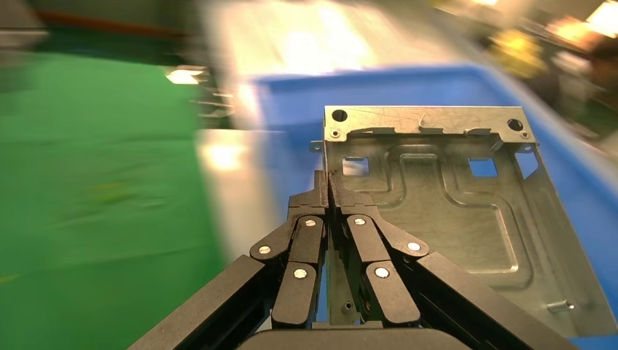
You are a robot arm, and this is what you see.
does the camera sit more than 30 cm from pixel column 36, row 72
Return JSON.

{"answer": true}

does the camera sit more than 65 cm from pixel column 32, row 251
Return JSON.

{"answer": false}

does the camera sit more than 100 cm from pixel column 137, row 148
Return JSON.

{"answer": false}

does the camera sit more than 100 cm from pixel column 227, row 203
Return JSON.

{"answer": false}

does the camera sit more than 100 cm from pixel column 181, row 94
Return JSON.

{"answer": false}

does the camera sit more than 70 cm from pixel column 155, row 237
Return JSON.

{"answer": false}

